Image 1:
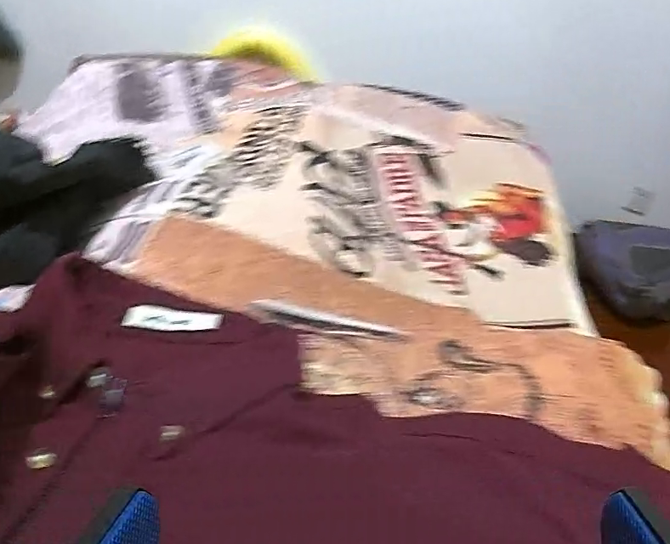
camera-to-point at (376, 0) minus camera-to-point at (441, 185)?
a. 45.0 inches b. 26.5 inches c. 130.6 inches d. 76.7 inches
b
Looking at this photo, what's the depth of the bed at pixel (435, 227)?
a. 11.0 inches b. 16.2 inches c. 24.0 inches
c
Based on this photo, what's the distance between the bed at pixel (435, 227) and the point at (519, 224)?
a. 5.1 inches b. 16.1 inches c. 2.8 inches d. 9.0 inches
a
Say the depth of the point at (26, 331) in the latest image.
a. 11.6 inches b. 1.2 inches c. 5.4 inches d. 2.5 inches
a
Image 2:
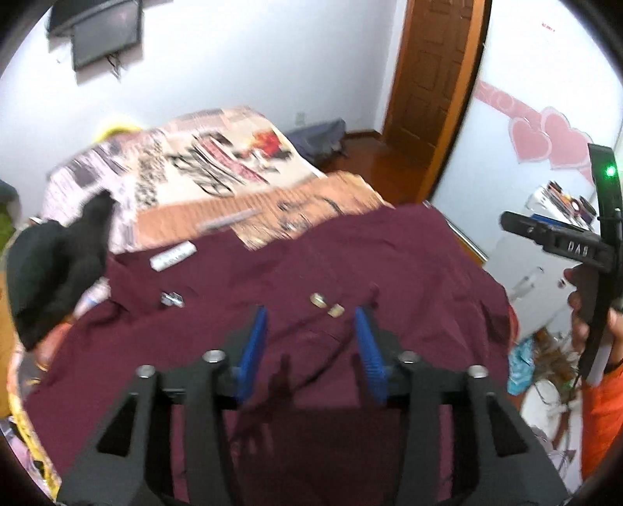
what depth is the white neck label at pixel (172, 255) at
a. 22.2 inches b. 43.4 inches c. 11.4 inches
c
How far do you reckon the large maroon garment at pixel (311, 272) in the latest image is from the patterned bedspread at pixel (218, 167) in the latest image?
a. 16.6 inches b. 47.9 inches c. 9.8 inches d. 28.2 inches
a
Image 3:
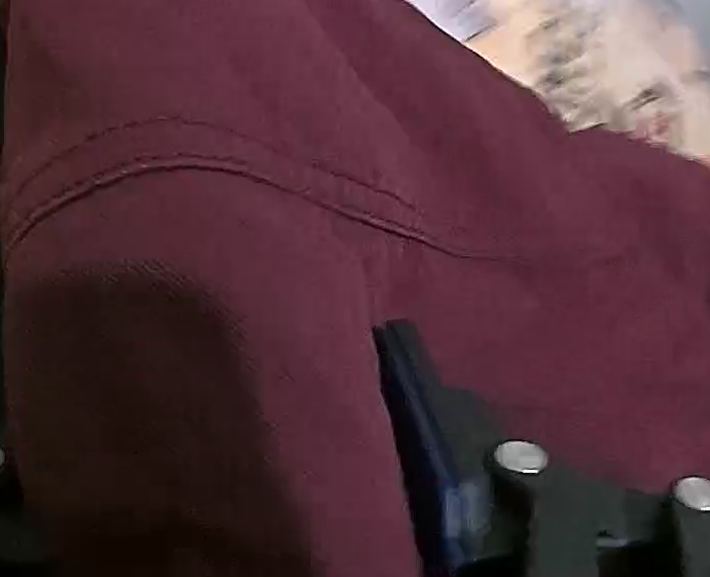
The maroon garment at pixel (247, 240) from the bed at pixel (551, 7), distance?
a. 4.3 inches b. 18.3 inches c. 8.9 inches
b
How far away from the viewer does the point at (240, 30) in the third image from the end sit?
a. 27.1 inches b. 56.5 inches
b
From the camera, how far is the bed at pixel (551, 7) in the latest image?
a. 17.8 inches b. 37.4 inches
a
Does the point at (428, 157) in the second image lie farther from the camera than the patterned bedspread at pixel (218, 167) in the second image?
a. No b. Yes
b
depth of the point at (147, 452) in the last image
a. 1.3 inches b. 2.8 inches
b
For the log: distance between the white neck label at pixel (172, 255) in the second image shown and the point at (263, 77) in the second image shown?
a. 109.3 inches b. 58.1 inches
b
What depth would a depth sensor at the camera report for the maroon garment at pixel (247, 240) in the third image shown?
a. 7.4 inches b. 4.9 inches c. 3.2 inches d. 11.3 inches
c
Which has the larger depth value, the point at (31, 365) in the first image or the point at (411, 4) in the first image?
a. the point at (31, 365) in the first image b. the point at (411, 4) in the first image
b
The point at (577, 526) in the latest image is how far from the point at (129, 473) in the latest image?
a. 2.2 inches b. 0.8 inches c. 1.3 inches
a
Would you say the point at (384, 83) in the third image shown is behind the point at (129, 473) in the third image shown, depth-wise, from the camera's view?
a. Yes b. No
a
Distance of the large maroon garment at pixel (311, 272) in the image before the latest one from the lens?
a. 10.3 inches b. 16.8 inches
a
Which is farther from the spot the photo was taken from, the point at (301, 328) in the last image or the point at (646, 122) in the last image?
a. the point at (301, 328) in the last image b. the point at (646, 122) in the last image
b
